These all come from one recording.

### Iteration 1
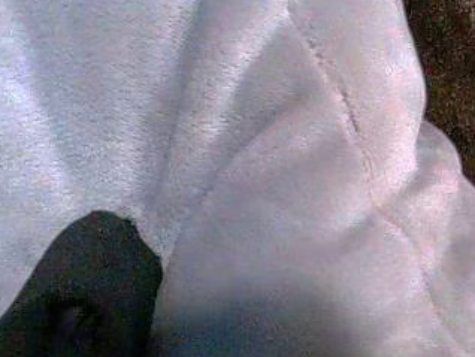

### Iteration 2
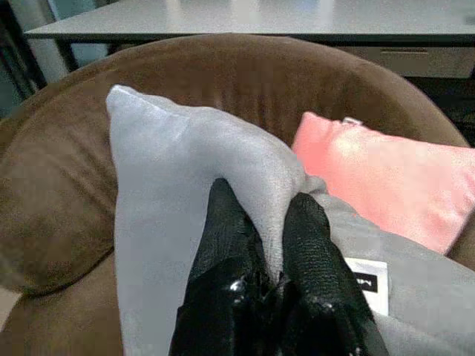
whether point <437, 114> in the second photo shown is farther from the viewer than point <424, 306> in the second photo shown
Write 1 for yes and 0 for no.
1
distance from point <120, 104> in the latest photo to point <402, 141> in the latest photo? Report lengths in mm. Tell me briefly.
Around 373 mm.
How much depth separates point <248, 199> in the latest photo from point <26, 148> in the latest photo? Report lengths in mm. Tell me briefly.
Around 456 mm, I think.
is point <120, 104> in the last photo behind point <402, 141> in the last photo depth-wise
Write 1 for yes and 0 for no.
0
